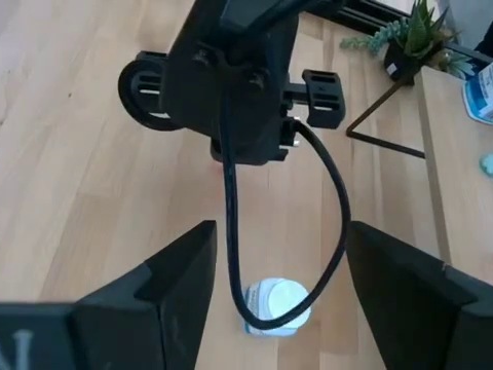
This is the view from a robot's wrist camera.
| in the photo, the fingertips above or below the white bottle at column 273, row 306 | above |
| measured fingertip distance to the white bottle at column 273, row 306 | 7.3 in |
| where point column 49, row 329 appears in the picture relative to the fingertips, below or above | below |
